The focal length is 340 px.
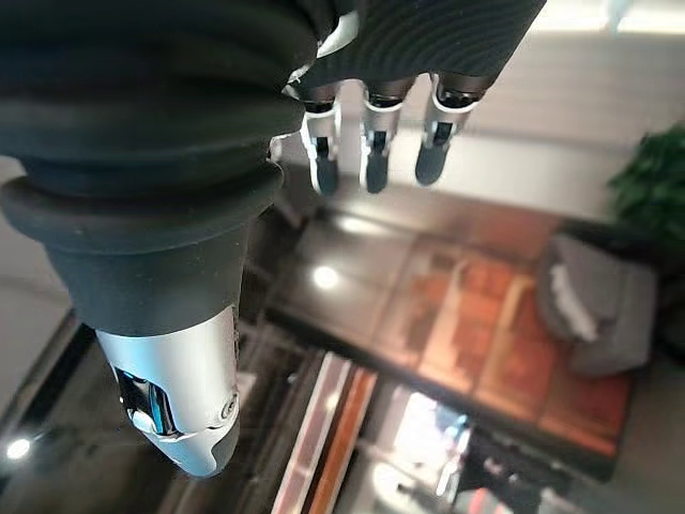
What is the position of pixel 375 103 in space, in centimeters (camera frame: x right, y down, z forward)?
(2.1, -7.7, 15.2)

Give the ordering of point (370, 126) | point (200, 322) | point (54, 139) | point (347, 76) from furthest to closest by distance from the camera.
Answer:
point (370, 126) → point (347, 76) → point (200, 322) → point (54, 139)

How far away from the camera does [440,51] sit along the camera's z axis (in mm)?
96

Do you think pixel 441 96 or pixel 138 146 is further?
pixel 441 96

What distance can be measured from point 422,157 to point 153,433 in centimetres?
17.4

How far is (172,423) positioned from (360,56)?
0.351ft

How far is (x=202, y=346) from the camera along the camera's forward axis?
0.233ft

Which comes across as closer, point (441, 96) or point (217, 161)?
point (217, 161)

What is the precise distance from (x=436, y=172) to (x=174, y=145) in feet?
0.563

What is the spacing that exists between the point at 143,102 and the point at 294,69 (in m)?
0.034

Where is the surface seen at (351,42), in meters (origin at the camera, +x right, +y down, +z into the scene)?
(0.006, -0.061, 0.089)

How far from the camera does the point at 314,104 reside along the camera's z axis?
125 millimetres

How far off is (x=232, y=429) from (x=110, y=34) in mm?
83

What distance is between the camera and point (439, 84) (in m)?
0.131

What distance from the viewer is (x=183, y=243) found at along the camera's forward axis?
54 mm

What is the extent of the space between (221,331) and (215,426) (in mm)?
25

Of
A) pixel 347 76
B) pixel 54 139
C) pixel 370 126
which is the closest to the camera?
pixel 54 139

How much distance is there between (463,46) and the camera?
0.094 meters

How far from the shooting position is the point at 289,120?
2.73 inches

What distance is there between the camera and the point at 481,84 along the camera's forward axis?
4.70 inches

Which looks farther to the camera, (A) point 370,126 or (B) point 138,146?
(A) point 370,126

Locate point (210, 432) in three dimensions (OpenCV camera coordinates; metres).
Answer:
(-0.028, 0.038, 0.081)

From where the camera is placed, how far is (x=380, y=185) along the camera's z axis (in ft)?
0.714
